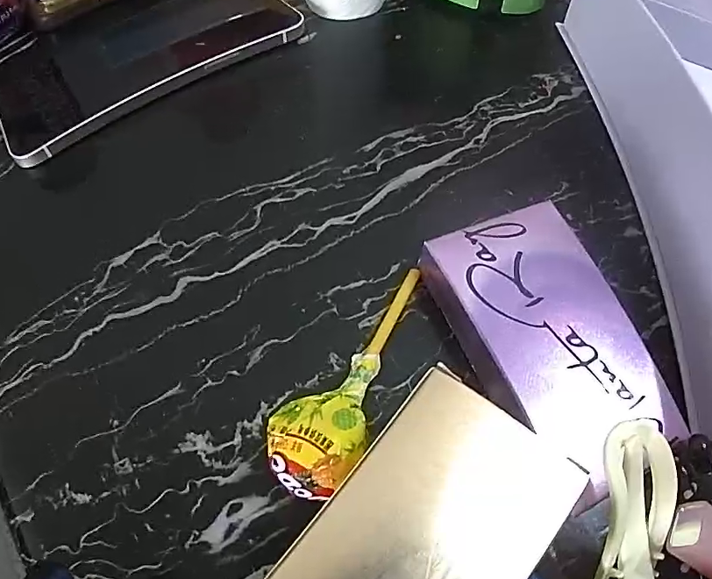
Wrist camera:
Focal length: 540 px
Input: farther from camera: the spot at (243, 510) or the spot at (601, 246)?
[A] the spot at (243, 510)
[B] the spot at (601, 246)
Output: B
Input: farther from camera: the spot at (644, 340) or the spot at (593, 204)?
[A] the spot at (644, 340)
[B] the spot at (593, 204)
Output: B
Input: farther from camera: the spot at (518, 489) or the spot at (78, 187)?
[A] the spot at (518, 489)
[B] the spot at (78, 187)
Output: B
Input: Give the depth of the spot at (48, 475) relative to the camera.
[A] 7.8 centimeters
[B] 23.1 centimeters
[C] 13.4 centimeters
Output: C
